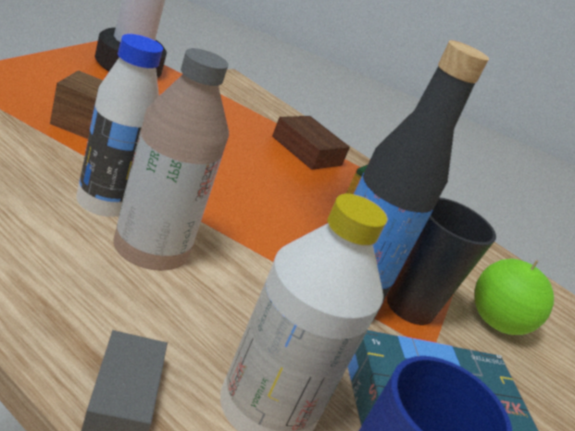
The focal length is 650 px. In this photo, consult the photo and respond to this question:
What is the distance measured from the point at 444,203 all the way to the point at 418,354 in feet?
0.476

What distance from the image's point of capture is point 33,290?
0.442 metres

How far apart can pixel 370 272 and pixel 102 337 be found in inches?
7.42

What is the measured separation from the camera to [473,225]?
0.549 meters

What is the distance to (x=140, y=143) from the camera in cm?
46.2

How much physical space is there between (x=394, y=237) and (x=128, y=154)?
8.48 inches

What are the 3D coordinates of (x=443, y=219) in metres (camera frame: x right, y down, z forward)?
(0.136, 0.004, 0.558)

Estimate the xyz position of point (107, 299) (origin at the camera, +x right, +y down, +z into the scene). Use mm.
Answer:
(-125, 59, 458)

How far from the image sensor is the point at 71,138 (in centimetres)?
61.9

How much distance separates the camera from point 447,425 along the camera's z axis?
0.359 meters

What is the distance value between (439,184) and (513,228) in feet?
7.182

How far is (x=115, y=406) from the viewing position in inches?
14.26

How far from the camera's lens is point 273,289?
1.180ft

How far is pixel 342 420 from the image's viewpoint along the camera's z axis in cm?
43.5

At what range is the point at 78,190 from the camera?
1.767 ft

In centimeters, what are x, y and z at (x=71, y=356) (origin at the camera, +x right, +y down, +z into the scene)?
(-13.3, 8.7, 40.6)

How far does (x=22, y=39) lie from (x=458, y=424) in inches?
95.62
